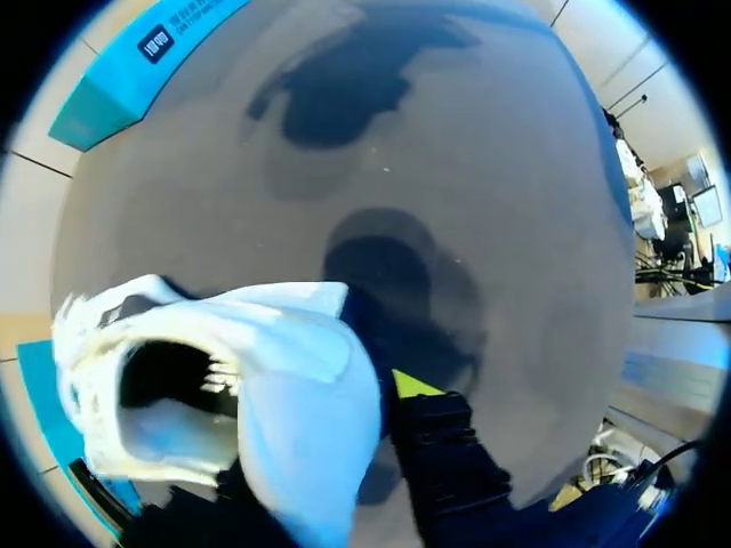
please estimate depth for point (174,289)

15.0 cm

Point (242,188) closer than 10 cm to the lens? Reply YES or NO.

NO

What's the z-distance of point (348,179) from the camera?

15.0 cm

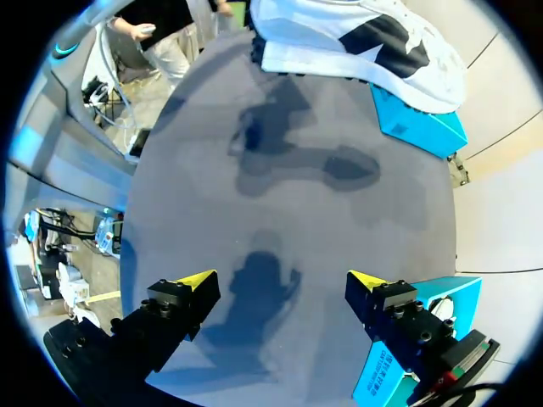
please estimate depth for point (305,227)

34.9 cm

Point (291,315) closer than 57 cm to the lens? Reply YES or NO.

YES

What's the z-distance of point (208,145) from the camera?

36.7 cm

